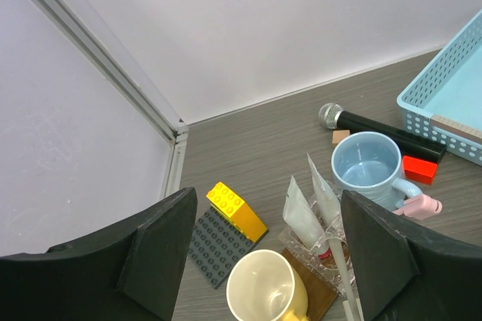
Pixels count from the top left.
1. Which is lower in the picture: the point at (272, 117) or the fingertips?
The fingertips
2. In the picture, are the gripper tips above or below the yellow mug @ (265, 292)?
Above
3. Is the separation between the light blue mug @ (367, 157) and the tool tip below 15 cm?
No
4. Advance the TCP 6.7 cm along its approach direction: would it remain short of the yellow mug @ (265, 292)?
No
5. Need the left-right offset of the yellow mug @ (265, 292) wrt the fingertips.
0.6 cm to the left
